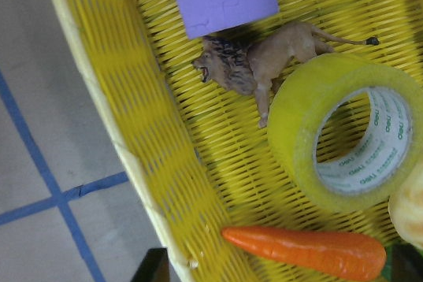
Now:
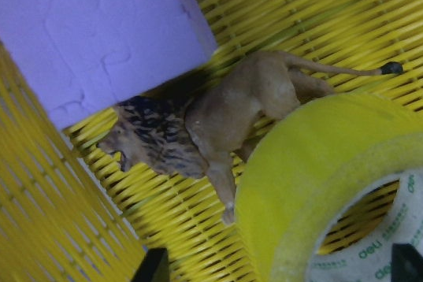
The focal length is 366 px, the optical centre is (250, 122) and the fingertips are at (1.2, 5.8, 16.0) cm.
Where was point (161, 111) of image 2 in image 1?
[234, 47]
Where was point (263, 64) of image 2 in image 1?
[299, 27]
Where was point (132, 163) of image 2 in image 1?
[211, 77]
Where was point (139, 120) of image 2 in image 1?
[221, 49]
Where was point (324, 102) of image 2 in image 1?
[332, 55]
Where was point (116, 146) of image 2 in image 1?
[203, 64]
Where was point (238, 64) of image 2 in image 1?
[280, 28]
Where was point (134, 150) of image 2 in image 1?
[214, 68]
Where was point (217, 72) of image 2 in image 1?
[264, 33]
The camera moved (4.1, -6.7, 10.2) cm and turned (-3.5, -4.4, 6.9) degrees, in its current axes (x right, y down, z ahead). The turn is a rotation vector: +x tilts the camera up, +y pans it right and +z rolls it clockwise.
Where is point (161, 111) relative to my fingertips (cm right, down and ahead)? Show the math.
In image 1: (234, 47)
Lens distortion: small
With the camera's turn undone = (234, 47) rotated by (3.5, 4.4, -6.9) degrees = (252, 24)
Parallax in x = 252 - 161 = 91 px
Pixels from centre = 252 - 250 = 2 px
Depth = (focal length · move right - pixels from centre · move ahead) / parallax = (366 · 4.1 - 2 · 10.2) / 91 = (1500.6 - 20.4) / 91 = 1480.2 / 91 = 16.3 cm
Right of the camera = (x - centre x) · depth / focal length = (161 - 250) · 16.3 / 366 = -4.0 cm
Down from the camera = (y - centre y) · depth / focal length = (111 - 122) · 16.3 / 366 = -0.5 cm
Offset = (right, down, depth) - fingertips = (-4.0, -0.5, 16.3) - (1.2, 5.8, 16.0) = (-5.2, -6.3, 0.3) cm
Is that point where the fingertips would close? no
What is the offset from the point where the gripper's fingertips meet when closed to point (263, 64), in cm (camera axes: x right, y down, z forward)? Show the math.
In image 1: (299, 27)
Lens distortion: small
With the camera's turn undone = (299, 27) rotated by (3.5, 4.4, -6.9) degrees = (316, -6)
Parallax in y = -6 - 64 = -70 px
Pixels from centre = -6 - 122 = -128 px
Depth = (focal length · move down - pixels from centre · move ahead) / parallax = (366 · (-6.7) - (-128) · 10.2) / (-70) = (-2452.2 - (-1305.6)) / (-70) = -1146.6 / (-70) = 16.4 cm
Right of the camera = (x - centre x) · depth / focal length = (263 - 250) · 16.4 / 366 = 0.6 cm
Down from the camera = (y - centre y) · depth / focal length = (64 - 122) · 16.4 / 366 = -2.6 cm
Offset = (right, down, depth) - fingertips = (0.6, -2.6, 16.4) - (1.2, 5.8, 16.0) = (-0.6, -8.4, 0.4) cm
Is that point where the fingertips would close? no
